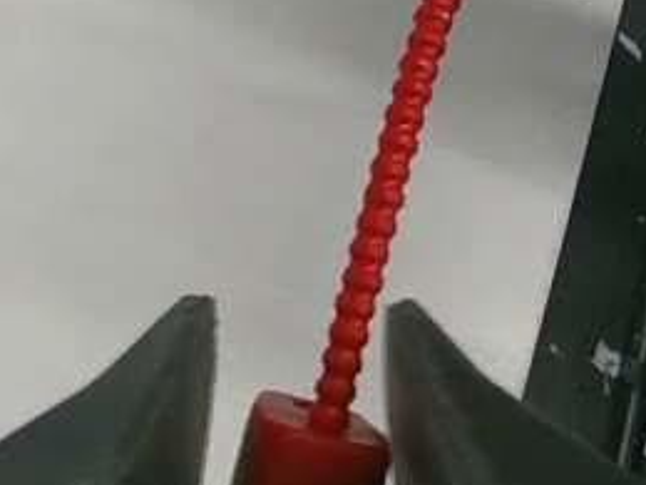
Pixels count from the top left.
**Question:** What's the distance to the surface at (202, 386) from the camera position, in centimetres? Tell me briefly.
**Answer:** The surface at (202, 386) has a depth from the camera of 12.5 cm.

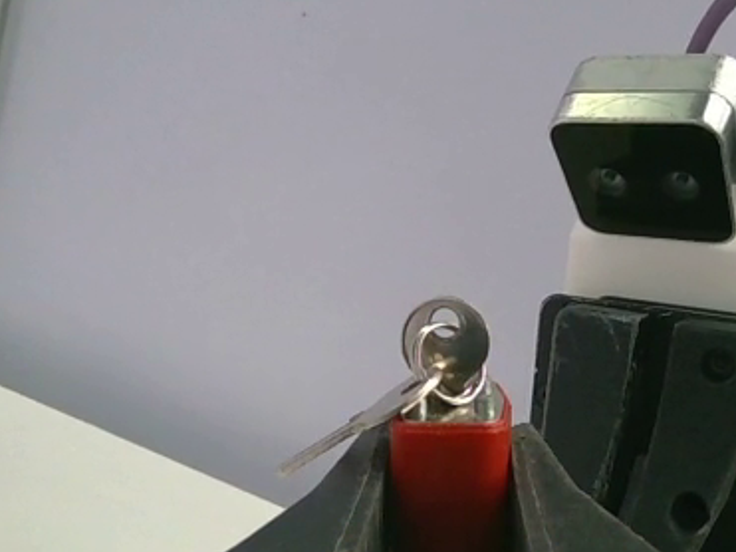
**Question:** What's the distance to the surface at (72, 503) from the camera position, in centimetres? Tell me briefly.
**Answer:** The surface at (72, 503) has a depth from the camera of 56.9 cm.

